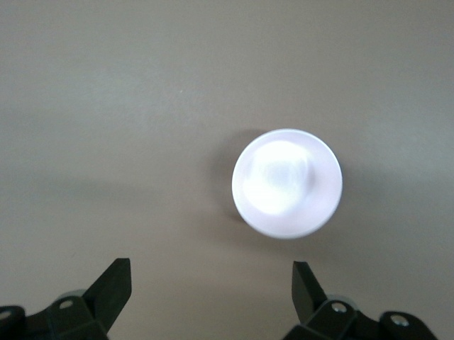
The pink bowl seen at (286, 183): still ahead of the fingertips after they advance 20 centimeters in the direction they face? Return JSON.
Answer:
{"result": false}
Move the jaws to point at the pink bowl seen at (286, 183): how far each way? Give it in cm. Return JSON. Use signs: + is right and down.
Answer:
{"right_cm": 7.9, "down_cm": -3.6}
